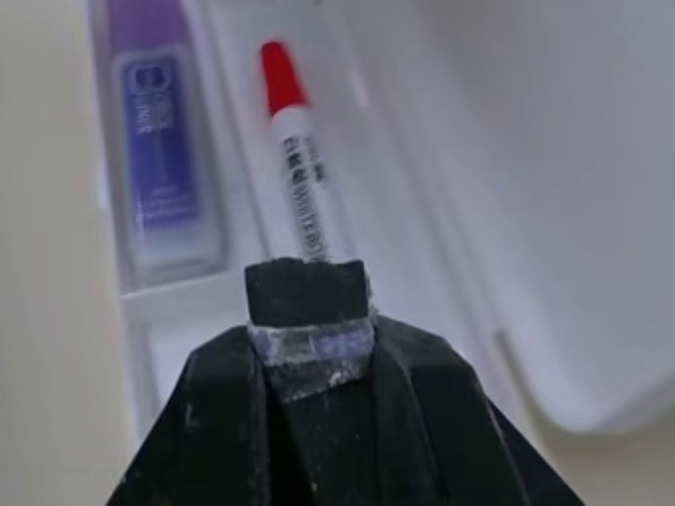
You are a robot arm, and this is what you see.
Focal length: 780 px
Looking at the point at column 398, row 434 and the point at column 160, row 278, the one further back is the point at column 160, row 278.
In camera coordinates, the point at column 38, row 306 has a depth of 197 millimetres.
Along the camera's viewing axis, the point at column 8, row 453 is 176 millimetres out.
